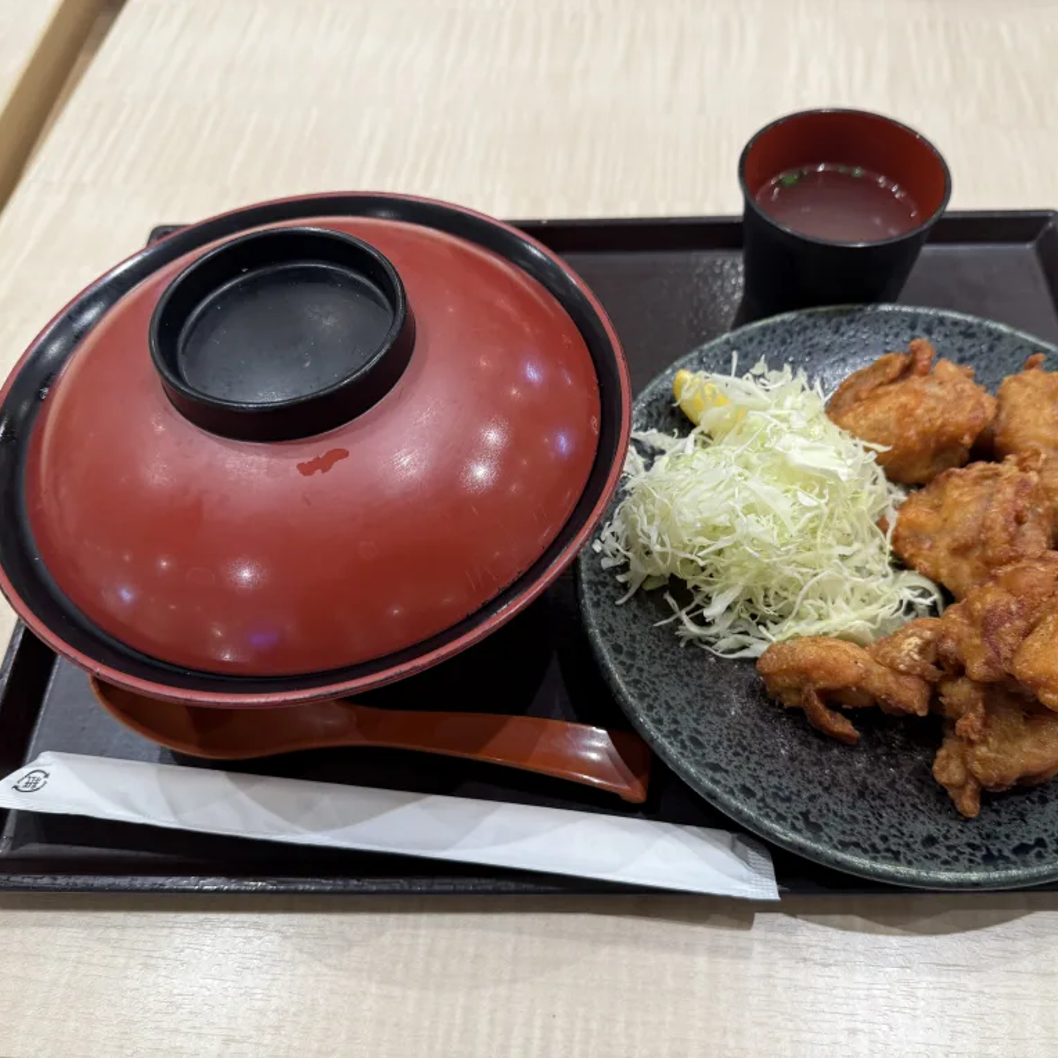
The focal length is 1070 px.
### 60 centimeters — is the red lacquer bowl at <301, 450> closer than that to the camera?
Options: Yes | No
Yes

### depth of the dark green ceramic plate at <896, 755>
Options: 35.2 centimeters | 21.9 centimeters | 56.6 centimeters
35.2 centimeters

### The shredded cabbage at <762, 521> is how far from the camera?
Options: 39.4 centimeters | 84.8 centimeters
39.4 centimeters

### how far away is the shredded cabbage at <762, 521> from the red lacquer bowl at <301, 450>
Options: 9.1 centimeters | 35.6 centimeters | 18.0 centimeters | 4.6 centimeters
18.0 centimeters

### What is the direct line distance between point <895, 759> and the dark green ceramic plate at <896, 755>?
0.2 centimeters

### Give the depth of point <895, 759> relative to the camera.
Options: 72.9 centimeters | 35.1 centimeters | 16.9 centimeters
35.1 centimeters

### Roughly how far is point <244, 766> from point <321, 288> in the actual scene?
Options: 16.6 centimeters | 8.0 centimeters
16.6 centimeters

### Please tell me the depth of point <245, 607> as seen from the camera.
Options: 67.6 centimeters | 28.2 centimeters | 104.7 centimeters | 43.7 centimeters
28.2 centimeters

